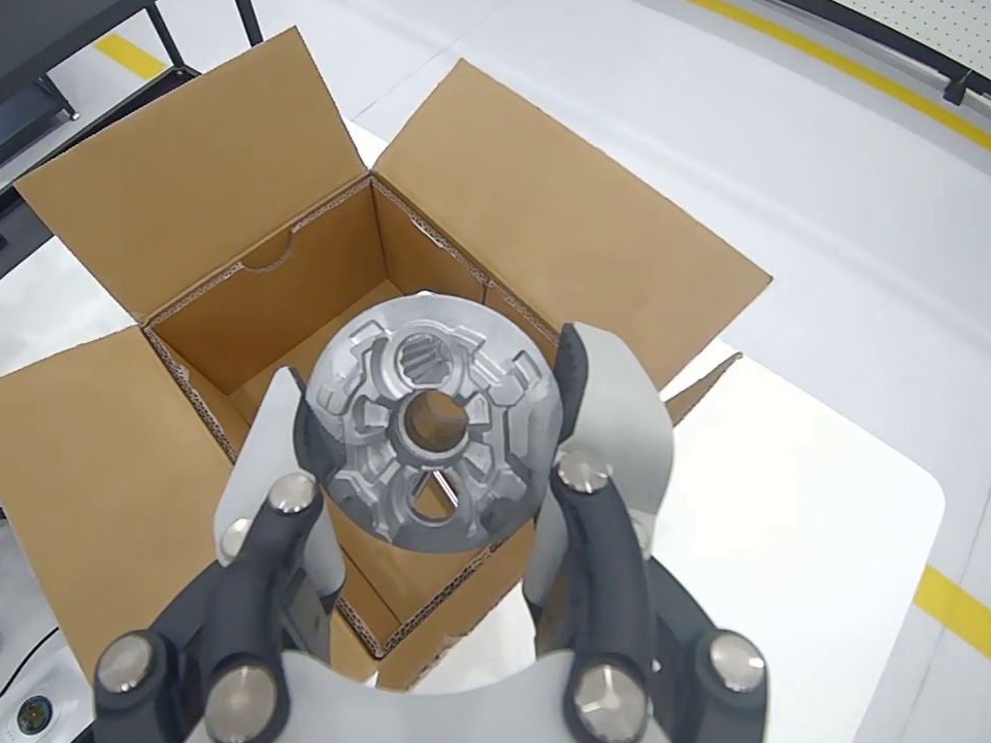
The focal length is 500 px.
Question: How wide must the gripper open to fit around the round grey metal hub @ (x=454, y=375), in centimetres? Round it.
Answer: Roughly 5 centimetres.

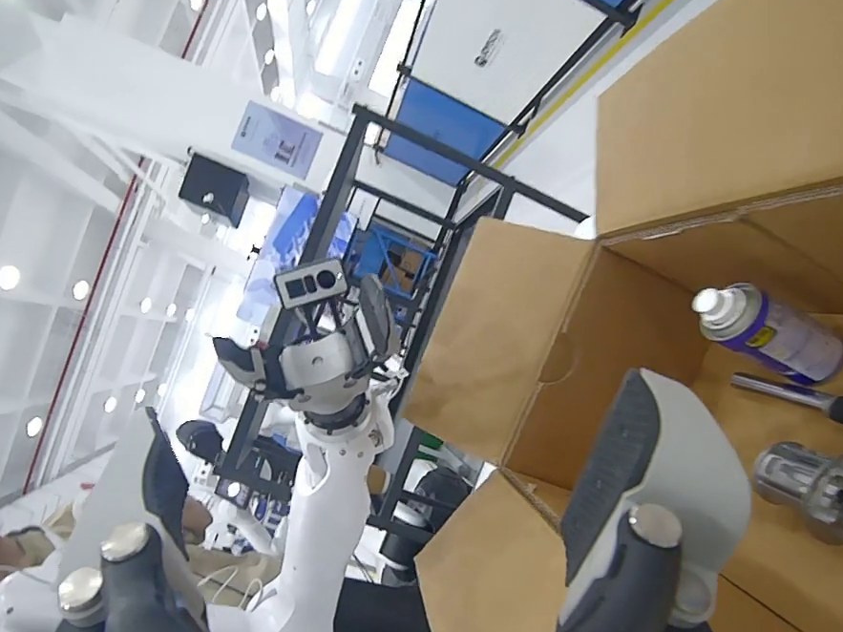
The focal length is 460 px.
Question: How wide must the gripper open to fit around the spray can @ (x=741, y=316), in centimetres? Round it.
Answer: Roughly 4 centimetres.

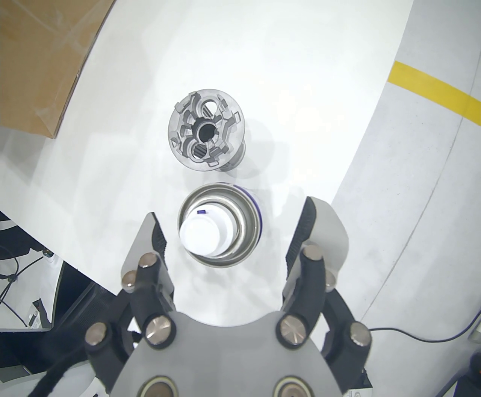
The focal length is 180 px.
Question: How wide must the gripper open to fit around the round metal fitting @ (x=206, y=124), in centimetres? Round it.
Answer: Roughly 6 centimetres.

